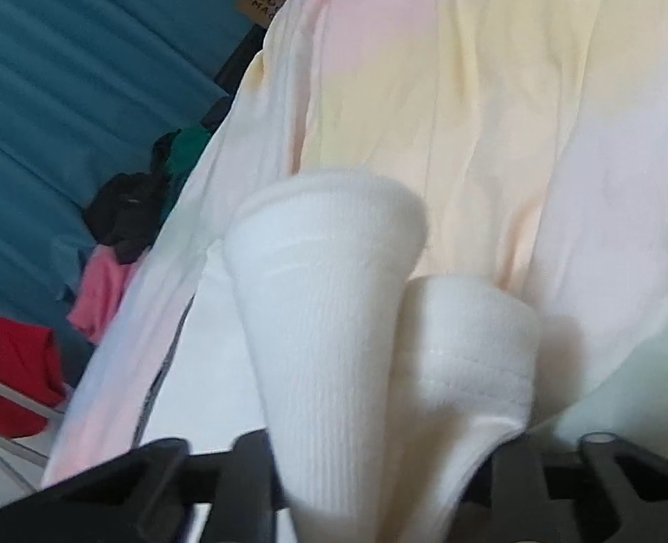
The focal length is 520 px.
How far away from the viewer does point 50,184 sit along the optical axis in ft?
4.568

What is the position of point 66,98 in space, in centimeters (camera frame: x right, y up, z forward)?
(-81.1, 52.0, 135.0)

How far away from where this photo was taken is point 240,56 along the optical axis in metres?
1.482

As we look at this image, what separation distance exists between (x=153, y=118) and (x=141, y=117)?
0.129 ft

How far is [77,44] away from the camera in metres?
1.314

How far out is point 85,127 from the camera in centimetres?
139.0

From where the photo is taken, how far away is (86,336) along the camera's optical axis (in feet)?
4.298

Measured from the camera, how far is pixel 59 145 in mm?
1376

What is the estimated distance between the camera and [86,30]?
1.311 metres

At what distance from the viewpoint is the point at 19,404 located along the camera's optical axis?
1.168 m

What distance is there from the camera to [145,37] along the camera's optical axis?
1.366 meters

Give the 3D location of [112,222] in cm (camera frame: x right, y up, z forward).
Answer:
(-60.9, 13.6, 132.8)

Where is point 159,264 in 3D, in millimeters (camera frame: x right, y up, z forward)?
(-169, 8, 482)
